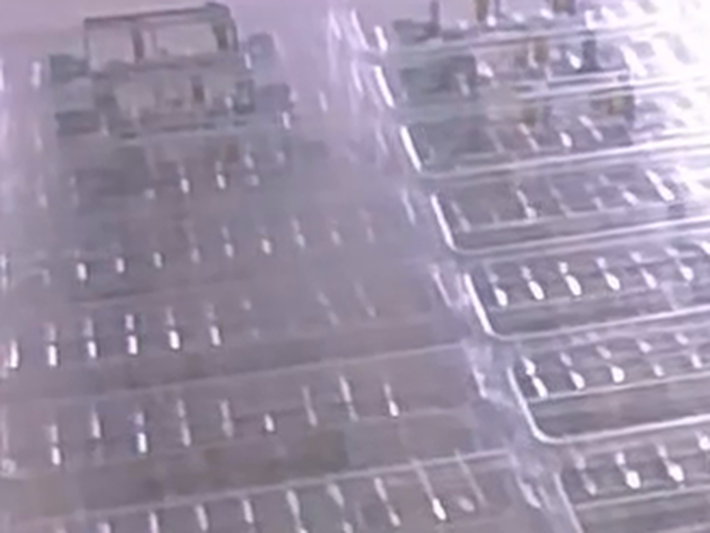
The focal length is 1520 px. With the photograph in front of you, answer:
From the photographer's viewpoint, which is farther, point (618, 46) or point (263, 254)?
point (618, 46)

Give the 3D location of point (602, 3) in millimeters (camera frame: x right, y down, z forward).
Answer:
(129, -137, 782)

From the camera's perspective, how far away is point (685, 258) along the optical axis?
591mm

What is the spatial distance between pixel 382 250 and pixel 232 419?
0.108m

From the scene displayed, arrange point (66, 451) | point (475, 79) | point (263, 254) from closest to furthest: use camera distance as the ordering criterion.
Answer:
point (66, 451)
point (263, 254)
point (475, 79)

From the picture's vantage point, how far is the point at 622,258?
1.918ft

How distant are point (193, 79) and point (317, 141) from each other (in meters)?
0.067

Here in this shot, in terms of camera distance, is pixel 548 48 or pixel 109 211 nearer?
pixel 109 211

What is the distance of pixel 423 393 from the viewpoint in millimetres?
521

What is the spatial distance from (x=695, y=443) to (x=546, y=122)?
8.66 inches

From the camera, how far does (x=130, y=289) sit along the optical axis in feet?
1.934

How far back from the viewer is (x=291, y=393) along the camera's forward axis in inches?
20.40

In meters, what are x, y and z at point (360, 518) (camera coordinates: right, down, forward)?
(0.002, 0.080, 0.483)

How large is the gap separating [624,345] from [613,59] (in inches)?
9.54

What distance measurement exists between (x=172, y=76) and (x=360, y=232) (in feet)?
0.470

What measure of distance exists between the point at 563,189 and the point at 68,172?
0.682ft

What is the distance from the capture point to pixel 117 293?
1.914 ft

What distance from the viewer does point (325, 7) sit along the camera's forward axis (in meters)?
0.716

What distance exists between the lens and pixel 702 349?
1.792ft

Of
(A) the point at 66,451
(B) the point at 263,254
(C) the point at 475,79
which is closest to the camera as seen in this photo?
(A) the point at 66,451

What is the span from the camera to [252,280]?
1.921 ft

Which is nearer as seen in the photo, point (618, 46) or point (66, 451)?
point (66, 451)

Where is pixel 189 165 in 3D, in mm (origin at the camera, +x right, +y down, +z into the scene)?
(-71, -43, 656)
